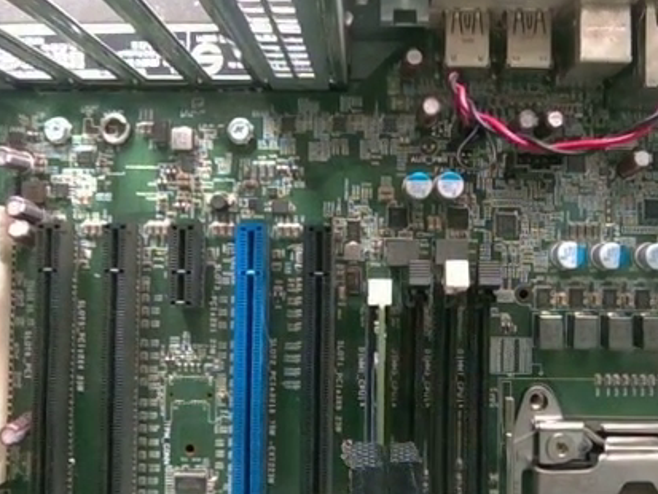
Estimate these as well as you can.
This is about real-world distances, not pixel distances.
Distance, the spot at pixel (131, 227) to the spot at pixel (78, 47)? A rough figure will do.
5cm
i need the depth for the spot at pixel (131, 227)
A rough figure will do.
19cm
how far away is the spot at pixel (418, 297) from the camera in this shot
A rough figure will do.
19cm
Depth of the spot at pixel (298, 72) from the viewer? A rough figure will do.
18cm
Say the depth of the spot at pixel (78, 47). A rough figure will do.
17cm
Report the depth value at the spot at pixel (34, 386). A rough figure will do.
20cm
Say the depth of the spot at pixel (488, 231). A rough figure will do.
20cm
